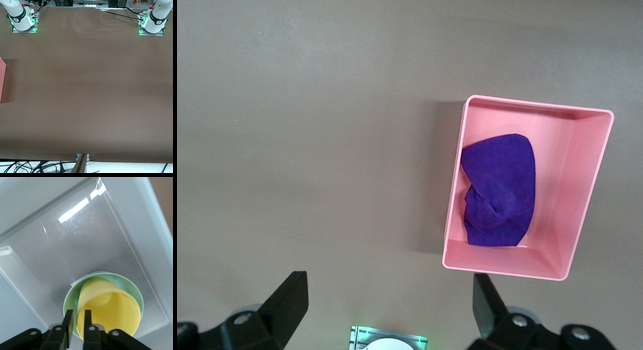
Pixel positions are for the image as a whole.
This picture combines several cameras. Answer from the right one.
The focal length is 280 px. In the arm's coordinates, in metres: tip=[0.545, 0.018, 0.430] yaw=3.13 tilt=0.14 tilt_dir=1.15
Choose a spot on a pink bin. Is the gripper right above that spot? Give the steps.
Pink bin: pixel (453, 182)
Going straight down, the gripper lands at: (415, 154)
Error right in the image: about 0.072 m
Error up in the image: about -0.040 m
Image right, in the arm's axes = (cos(yaw), sin(yaw)) = (cos(3.13), sin(3.13)) = (-1.000, 0.012)
Image up, in the arm's axes = (-sin(yaw), cos(yaw)) = (-0.012, -1.000)
Move = error right * image right + error up * image up = 0.072 * (-1.000, 0.012) + (-0.040) * (-0.012, -1.000) = (-0.072, 0.041) m
New position = tip + move = (0.545, 0.018) + (-0.072, 0.041) = (0.473, 0.059) m
Distance to move = sqrt((-0.072)^2 + 0.041^2) = 0.083 m
Lined up (within 0.02 m)? 0.083 >= 0.02, so no
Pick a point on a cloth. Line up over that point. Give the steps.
Cloth: pixel (502, 190)
Going straight down, the gripper lands at: (415, 154)
Error right in the image: about 0.171 m
Error up in the image: about -0.064 m
Image right, in the arm's axes = (cos(yaw), sin(yaw)) = (cos(3.13), sin(3.13)) = (-1.000, 0.012)
Image up, in the arm's axes = (-sin(yaw), cos(yaw)) = (-0.012, -1.000)
Move = error right * image right + error up * image up = 0.171 * (-1.000, 0.012) + (-0.064) * (-0.012, -1.000) = (-0.170, 0.066) m
New position = tip + move = (0.545, 0.018) + (-0.170, 0.066) = (0.375, 0.084) m
Distance to move = sqrt((-0.170)^2 + 0.066^2) = 0.182 m
Lined up to begin with (within 0.02 m)? 0.182 >= 0.02, so no
